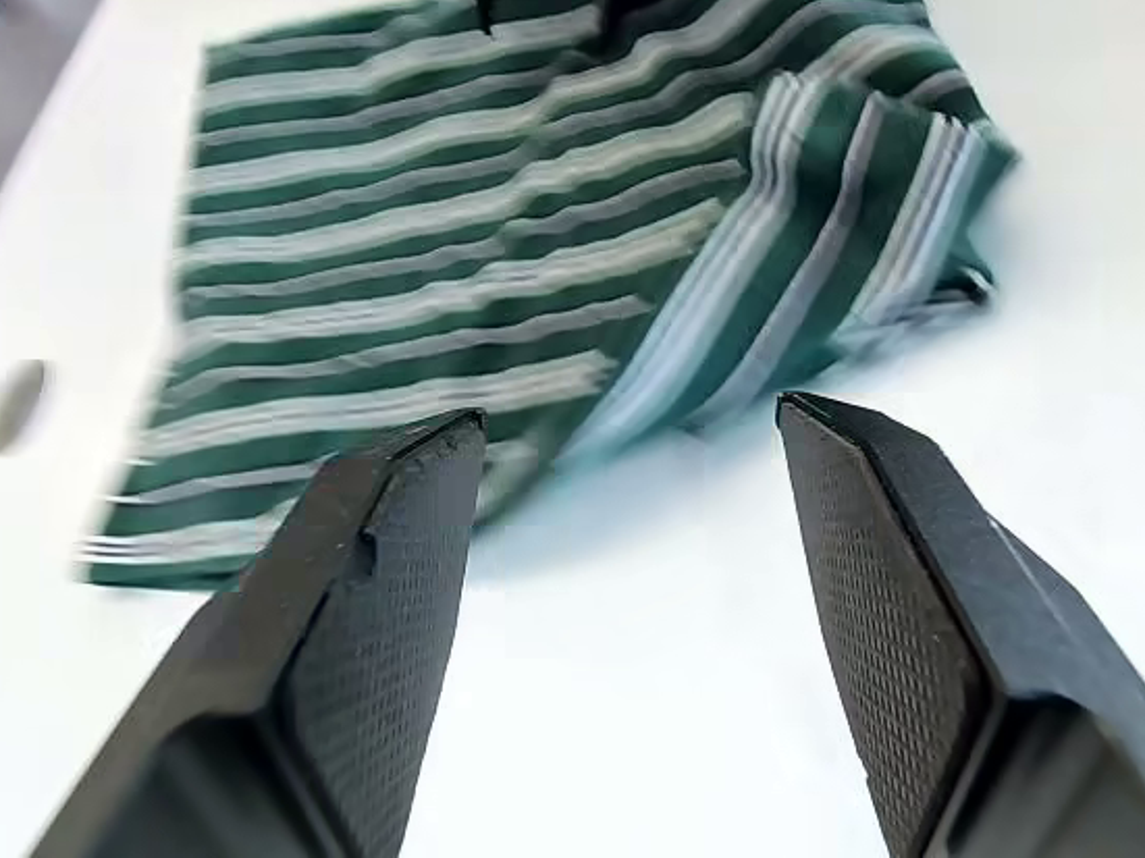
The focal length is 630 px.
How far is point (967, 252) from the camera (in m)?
0.183
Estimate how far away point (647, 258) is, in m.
0.218
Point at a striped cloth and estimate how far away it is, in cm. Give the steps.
Location: (582, 239)
Opposite edges: (179, 347), (953, 62)
Size in pixels = sqrt((953 - 179)^2 + (347 - 62)^2) = 825 px
True size ≈ 32.0 cm
Distance = focal length * true size / size in pixels = 630 * 32.0 / 825 = 24.4 cm
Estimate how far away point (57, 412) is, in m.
0.308
